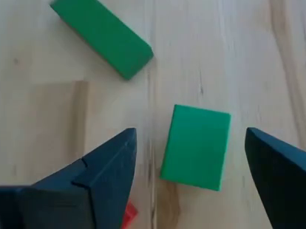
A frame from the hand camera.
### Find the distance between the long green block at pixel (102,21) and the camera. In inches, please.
Approx. 6.1 inches

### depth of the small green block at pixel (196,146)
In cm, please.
Approx. 12.0 centimeters

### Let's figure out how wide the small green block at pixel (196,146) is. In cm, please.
Approx. 3.0 centimeters

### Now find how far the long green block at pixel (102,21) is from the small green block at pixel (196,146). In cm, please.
Approx. 9.9 centimeters

